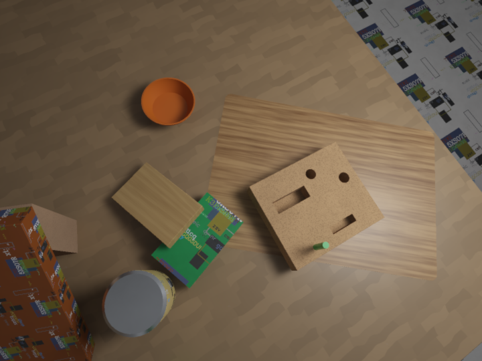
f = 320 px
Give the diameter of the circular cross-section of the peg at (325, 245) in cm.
approx. 1 centimetre

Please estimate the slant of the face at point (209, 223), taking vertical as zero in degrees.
approx. 90°

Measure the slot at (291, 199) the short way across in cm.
approx. 2 centimetres

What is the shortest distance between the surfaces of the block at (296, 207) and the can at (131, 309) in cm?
approx. 17 centimetres

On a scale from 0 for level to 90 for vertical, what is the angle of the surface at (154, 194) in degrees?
approx. 13°

